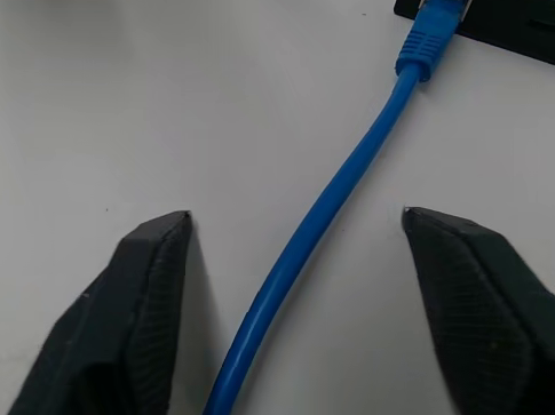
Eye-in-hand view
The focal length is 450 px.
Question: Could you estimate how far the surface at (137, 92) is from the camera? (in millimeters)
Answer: 133

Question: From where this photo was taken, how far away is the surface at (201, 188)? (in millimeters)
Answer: 114

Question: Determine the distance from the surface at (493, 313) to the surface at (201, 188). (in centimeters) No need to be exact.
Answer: 7

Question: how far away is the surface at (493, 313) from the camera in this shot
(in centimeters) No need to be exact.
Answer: 7

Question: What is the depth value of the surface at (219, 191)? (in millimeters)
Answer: 114

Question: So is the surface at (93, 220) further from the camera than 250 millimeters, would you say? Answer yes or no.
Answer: No.

